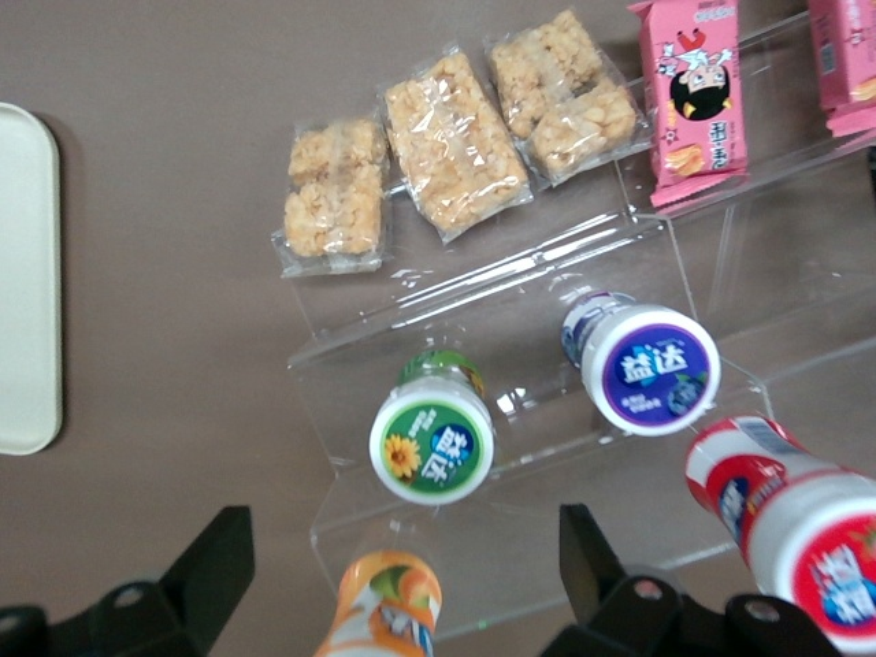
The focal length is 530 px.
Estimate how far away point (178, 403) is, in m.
0.415
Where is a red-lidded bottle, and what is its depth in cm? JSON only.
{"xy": [802, 529], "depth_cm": 16.6}
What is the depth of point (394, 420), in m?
0.230
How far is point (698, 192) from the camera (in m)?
0.319
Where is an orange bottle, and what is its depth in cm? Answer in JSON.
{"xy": [385, 607], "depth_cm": 22.3}
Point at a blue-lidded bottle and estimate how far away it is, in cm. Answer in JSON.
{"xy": [641, 367], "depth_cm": 21.9}
